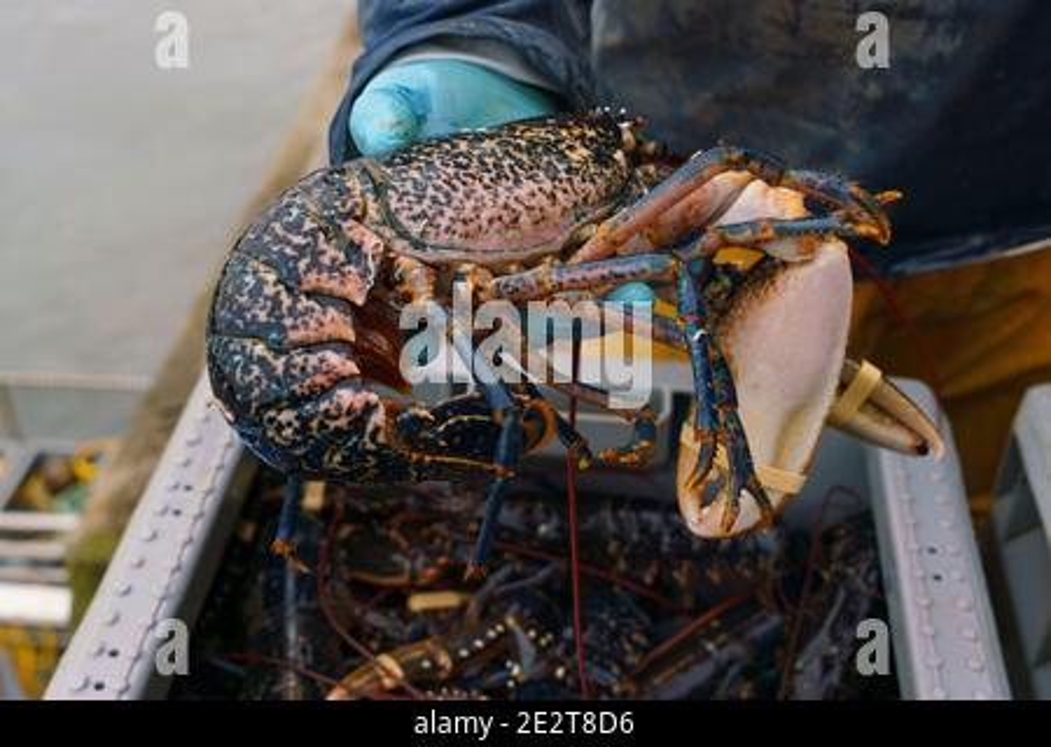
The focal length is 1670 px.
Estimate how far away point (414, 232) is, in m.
0.603
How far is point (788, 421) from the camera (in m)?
0.639
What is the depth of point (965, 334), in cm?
97.1
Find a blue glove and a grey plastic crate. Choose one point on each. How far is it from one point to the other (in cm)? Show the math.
Blue glove: at (437, 103), depth ≈ 73.2 cm
Grey plastic crate: at (216, 498), depth ≈ 79.8 cm
Gap in the image plane ≈ 20.8 cm
Depth gap = 79.8 − 73.2 = 6.6 cm
Distance = √(gap in the image plane² + depth gap²) = √(20.8² + 6.6²) = 21.8 cm
